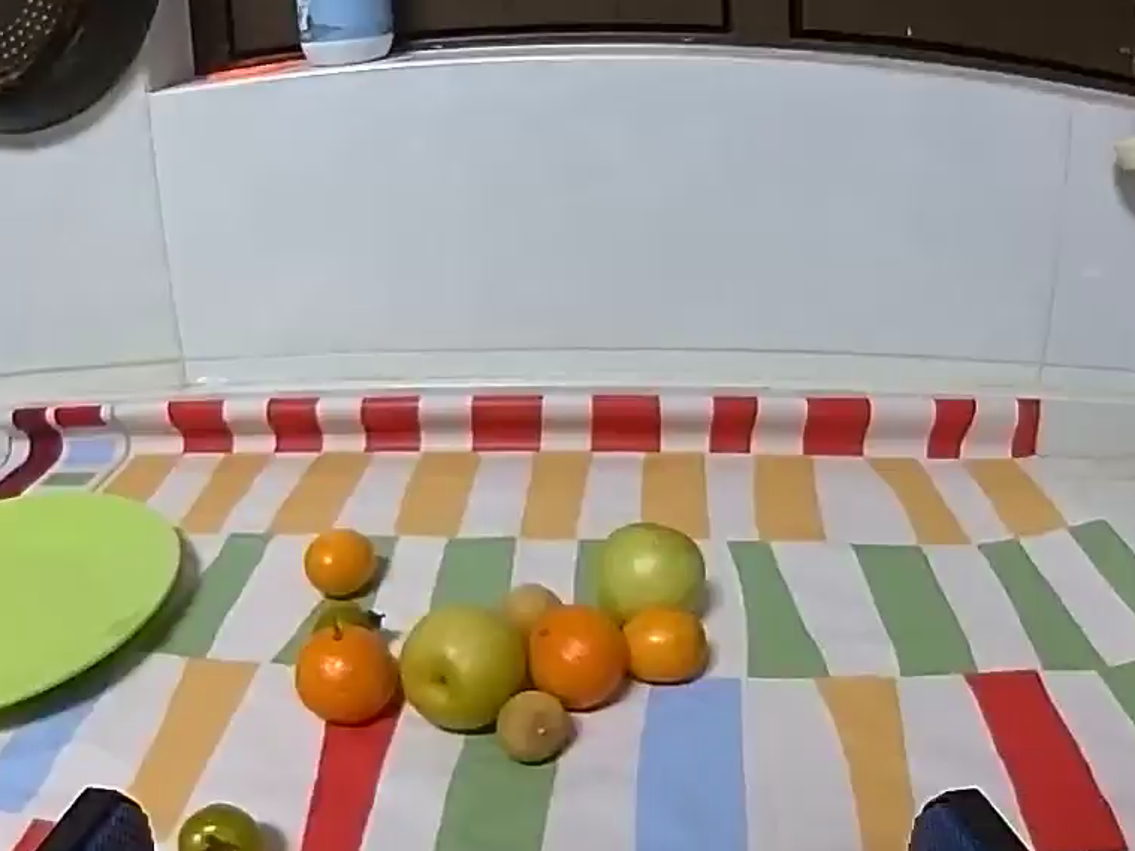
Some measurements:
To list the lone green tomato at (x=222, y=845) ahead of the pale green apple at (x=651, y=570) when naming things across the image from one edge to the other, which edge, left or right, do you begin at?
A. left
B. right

A

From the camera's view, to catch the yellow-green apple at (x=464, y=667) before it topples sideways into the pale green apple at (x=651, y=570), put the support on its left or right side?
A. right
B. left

A

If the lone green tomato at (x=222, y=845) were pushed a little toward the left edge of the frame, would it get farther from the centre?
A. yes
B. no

A

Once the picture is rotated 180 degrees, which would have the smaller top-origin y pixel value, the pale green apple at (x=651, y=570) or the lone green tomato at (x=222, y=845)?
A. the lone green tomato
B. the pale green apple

A

